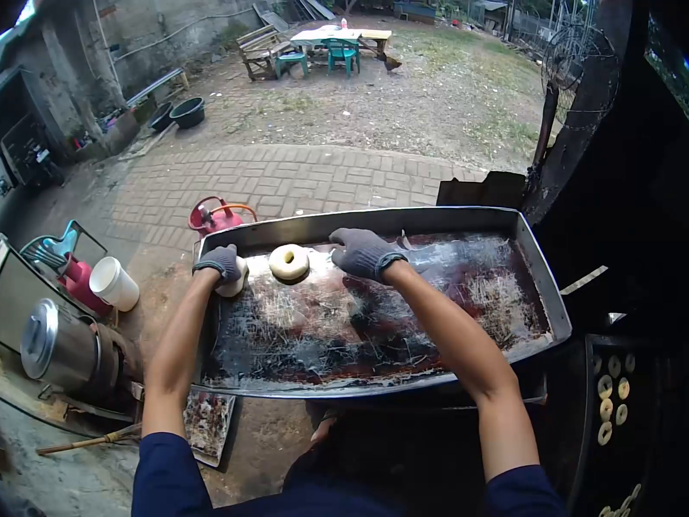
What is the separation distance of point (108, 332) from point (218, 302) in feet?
4.306

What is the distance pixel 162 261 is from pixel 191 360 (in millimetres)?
1889

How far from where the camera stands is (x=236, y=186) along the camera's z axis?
85.18 inches

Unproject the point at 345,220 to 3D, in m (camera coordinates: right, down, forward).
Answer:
(0.003, -0.089, 0.618)

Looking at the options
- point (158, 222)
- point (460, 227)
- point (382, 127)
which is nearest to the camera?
point (460, 227)

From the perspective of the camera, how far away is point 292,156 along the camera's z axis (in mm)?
2402

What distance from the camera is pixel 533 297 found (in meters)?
0.516

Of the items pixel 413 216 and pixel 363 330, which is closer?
pixel 363 330

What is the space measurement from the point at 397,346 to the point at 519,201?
542 millimetres

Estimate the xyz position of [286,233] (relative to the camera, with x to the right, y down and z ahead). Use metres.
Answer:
(-0.134, -0.057, 0.598)

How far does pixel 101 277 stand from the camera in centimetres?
126.7

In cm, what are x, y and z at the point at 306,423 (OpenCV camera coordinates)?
(-19.3, 87.1, 119.8)

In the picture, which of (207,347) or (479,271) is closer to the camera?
(207,347)

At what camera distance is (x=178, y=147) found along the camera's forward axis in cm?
278.1

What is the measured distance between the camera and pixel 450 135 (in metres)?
2.606

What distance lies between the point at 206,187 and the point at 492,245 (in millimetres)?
2515

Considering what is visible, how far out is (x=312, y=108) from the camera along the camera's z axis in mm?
3038

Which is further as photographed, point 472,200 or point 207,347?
point 472,200

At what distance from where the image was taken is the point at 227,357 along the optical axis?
1.554 ft

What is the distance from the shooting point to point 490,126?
2742mm

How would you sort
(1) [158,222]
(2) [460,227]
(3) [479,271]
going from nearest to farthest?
(3) [479,271], (2) [460,227], (1) [158,222]

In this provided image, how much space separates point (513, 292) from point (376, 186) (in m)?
1.706

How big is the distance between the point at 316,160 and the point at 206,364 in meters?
2.187
